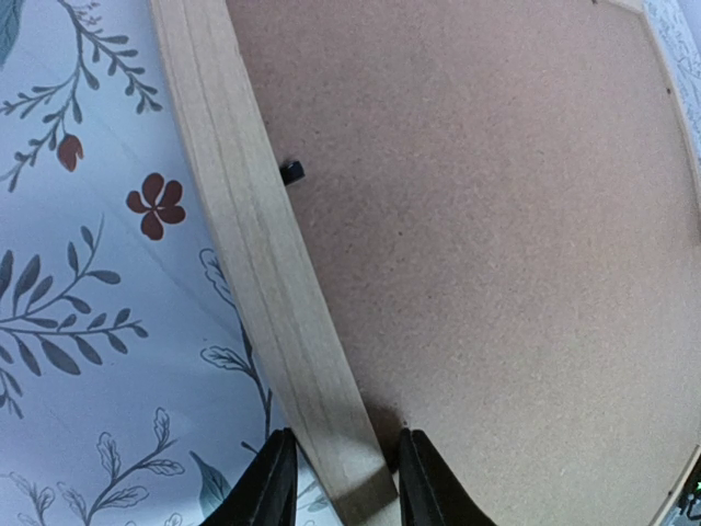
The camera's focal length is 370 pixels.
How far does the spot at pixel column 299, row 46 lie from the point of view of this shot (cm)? 10.0 cm, roughly.
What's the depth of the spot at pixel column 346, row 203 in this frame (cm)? It's 10.4 cm away.
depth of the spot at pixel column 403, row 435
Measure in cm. Approximately 9.1 cm.
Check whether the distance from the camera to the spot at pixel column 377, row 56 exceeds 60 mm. yes
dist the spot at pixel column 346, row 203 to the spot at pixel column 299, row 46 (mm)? 51 mm or so.
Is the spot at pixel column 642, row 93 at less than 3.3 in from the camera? no
